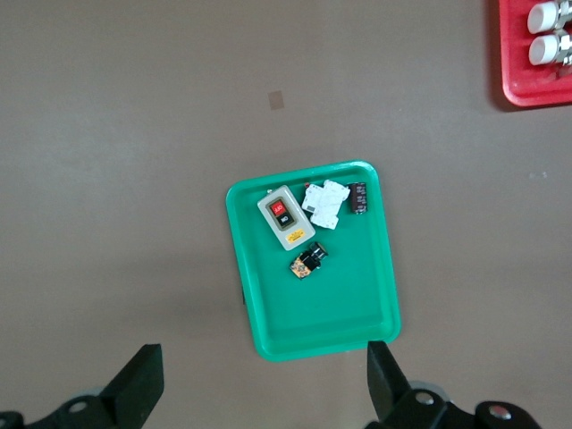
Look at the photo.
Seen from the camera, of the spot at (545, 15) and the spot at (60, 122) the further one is the spot at (60, 122).
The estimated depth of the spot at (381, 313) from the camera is 63.6 cm.
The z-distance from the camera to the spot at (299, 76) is 59.0 cm.
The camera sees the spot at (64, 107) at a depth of 60.8 cm.
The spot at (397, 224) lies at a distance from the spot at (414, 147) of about 13.9 cm.
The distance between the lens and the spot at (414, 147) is 59.9 cm.
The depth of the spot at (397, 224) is 61.7 cm.
